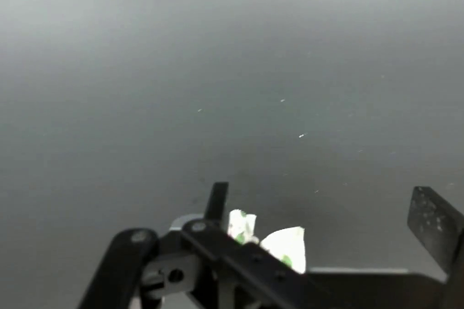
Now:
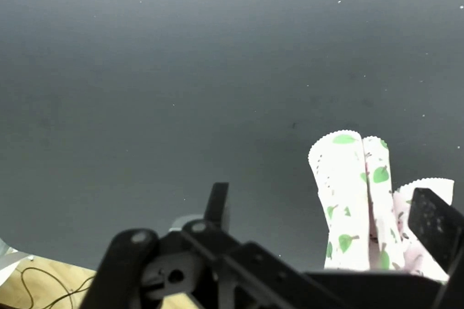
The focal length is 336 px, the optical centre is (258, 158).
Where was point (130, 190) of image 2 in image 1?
[74, 286]
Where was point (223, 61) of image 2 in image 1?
[130, 163]
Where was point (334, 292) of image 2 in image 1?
on the gripper
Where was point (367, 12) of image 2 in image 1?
[227, 110]
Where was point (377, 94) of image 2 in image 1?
[253, 164]
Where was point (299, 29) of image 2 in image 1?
[182, 130]
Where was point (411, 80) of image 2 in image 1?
[273, 150]
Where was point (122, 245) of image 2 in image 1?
on the gripper
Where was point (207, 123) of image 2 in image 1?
[128, 214]
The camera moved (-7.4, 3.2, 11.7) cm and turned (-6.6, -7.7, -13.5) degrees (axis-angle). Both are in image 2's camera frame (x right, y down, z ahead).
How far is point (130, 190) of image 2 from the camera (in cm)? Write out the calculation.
Match in image 1: (74, 286)
Lens distortion: small
With the camera's turn undone = (74, 286) rotated by (6.6, 7.7, 13.5) degrees = (115, 200)
Disparity in x = 115 - 130 = -15 px
Pixels from centre = 115 - 258 = -143 px
Depth = (focal length * move right - pixels from centre * move ahead) / disparity = (336 * (-7.4) - (-143) * 11.7) / (-15) = (-2486.4 - (-1673.1)) / (-15) = -813.3 / (-15) = 54.2 cm
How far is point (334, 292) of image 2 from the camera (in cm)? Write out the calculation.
Match in image 1: it moves with the camera, so can't triangulate
Depth by eye ~ 8.8 cm
